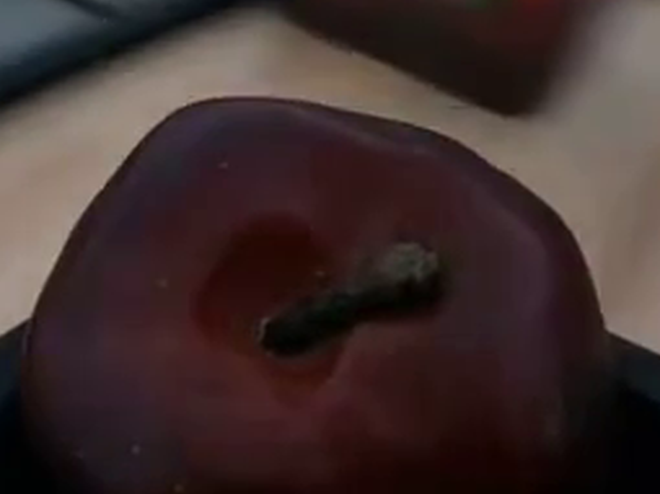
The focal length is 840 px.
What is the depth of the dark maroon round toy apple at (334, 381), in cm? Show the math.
True size ≈ 5.6 cm
Edges: (22, 381), (612, 381)
Size in the image = 612 − 22 = 590 px
Distance from the camera = focal length × true size ÷ size in the image = 840 × 5.6 ÷ 590 = 8.0 cm
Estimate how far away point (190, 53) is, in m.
0.47
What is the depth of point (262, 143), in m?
0.09
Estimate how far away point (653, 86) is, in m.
0.48
